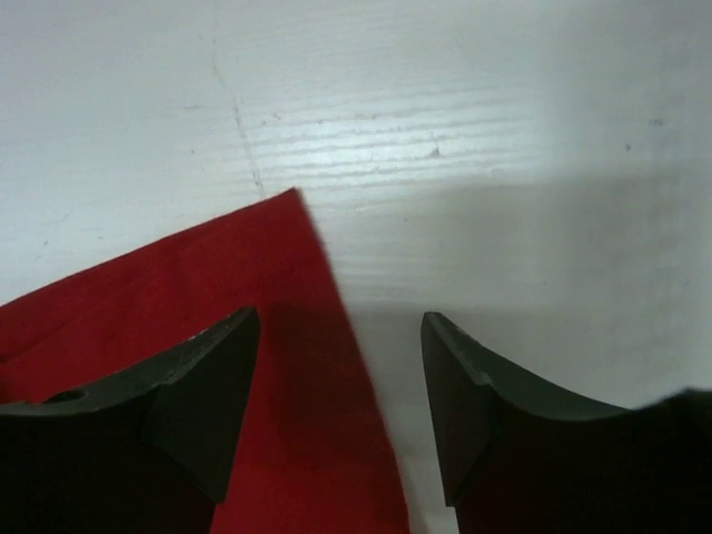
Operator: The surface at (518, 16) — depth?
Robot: About 0.128 m.
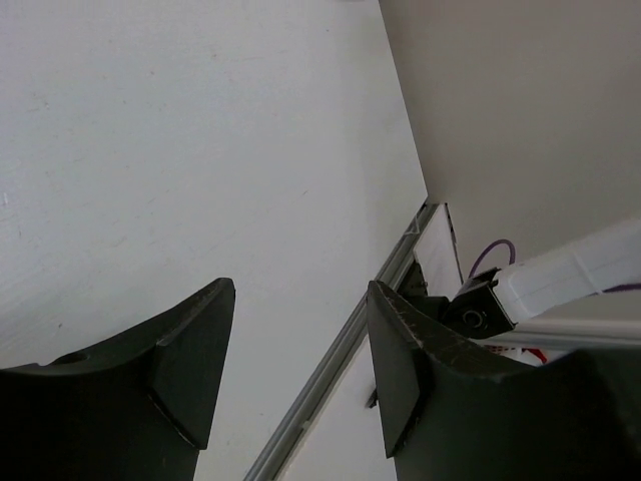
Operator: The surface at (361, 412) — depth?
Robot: About 0.456 m.
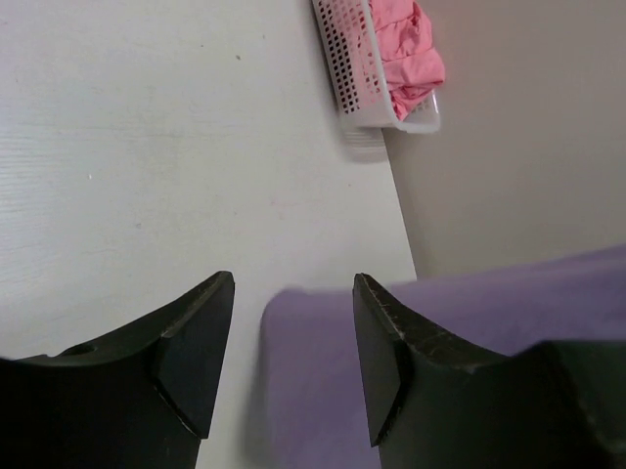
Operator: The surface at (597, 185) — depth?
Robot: About 0.603 m.
